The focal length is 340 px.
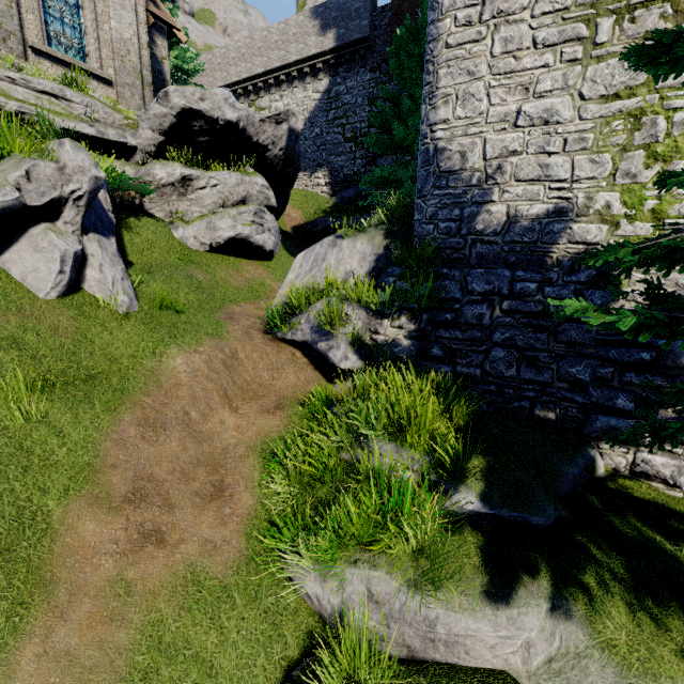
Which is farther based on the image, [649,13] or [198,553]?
[649,13]

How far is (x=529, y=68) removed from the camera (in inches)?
230

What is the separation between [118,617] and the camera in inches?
136

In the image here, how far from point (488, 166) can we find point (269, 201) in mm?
9245

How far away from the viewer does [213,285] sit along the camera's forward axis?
986cm

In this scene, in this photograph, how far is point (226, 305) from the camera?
364 inches

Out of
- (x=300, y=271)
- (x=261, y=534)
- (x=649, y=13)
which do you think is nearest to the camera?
(x=261, y=534)

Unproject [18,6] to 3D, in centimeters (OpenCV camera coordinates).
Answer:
(-1028, -1065, 1088)

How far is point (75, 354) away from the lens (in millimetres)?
5453

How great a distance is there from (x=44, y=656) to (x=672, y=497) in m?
7.82

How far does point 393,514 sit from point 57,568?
3.59 meters

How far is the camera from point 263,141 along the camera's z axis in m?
13.5

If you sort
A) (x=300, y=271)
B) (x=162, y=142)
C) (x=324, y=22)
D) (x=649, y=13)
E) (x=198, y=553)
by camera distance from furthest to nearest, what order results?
(x=324, y=22) > (x=162, y=142) > (x=300, y=271) > (x=649, y=13) > (x=198, y=553)

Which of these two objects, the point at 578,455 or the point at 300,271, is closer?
the point at 578,455

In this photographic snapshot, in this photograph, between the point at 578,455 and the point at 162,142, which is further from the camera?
the point at 162,142

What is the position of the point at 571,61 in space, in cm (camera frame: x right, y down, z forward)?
(372, -455, 555)

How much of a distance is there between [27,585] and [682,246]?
6.88m

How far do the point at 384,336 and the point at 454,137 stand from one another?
407 cm

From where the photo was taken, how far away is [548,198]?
6.01 metres

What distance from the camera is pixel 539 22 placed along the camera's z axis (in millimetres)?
5668

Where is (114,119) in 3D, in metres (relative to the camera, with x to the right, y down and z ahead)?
(-7.68, -7.54, 11.57)

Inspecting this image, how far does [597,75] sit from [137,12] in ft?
56.9

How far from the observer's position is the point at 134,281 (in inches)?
320
